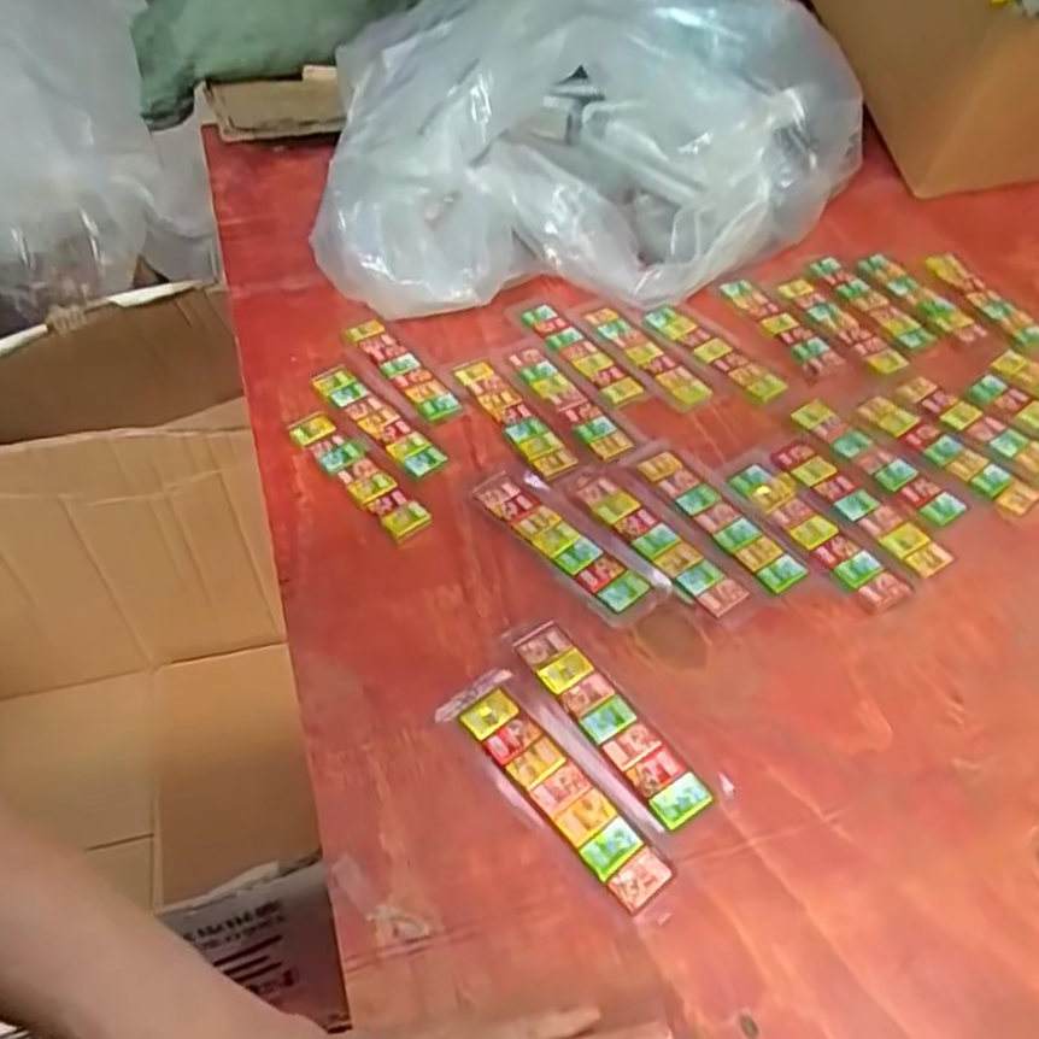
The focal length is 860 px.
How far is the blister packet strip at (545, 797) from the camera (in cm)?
39.7
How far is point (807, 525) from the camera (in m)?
0.498
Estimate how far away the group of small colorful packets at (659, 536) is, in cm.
49.2
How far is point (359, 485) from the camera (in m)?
0.525
